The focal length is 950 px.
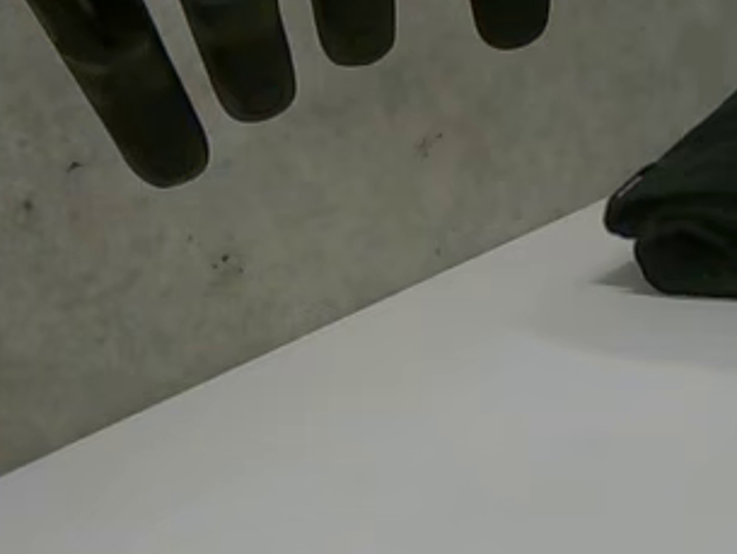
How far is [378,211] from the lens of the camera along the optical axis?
2.603ft

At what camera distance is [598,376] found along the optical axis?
1.685ft

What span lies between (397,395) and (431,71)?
0.345 meters

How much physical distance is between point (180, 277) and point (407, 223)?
0.201m

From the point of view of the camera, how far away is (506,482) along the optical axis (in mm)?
427

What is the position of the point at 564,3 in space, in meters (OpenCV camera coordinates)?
(0.183, -0.253, 0.895)

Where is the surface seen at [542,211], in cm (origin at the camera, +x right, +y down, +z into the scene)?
(16.5, -6.2, 89.6)

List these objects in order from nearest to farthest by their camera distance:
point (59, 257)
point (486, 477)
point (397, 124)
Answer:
point (486, 477), point (59, 257), point (397, 124)

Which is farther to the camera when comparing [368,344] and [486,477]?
[368,344]

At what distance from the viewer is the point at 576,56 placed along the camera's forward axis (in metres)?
0.910

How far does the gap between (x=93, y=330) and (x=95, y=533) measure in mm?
195

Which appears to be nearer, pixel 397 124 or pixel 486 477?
pixel 486 477

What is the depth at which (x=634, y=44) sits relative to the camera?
95.2 centimetres

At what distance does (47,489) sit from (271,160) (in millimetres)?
284

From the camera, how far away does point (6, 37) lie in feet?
2.084

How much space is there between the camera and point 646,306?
60.1 centimetres

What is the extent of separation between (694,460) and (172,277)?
0.418 meters

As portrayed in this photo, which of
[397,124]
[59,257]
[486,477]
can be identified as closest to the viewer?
[486,477]

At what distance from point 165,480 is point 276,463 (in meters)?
0.069

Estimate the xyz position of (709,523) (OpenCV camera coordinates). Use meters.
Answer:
(0.131, 0.095, 0.347)

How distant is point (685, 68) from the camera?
39.47 inches

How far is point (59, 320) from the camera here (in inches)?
25.90

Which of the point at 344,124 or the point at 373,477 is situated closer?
the point at 373,477
